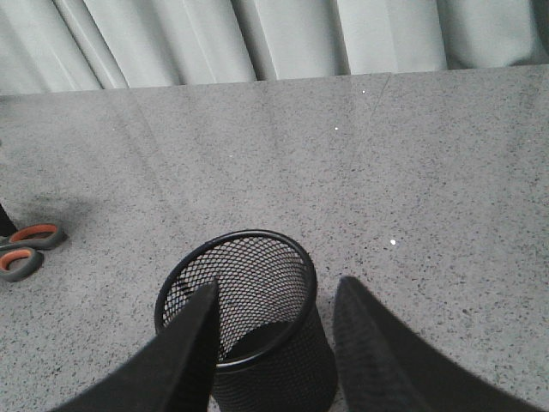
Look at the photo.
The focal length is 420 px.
Operator: How far apart sideways are the gripper tips and the scissors, and in what direction?
[a] 27.1 cm left
[b] 27.1 cm right
Robot: [a] 27.1 cm left
Operator: Is the scissors beyond where the jaws end up after a 10 cm advance along their pointing direction?
[a] No
[b] Yes
Robot: [b] Yes
